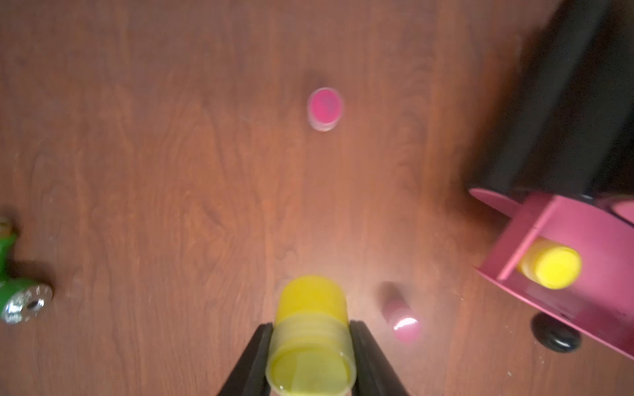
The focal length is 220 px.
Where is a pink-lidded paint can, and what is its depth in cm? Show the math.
Pixel: (324, 99)
Opposite edges: (307, 109), (343, 109)
Apparent span = 343 - 307 = 36 px
Physical span: about 3.5 cm
Distance = focal length * physical span / apparent span = 220 * 3.5 / 36 = 21.4 cm
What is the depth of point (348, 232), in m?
0.269
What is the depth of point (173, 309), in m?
0.274
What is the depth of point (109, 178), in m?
0.252
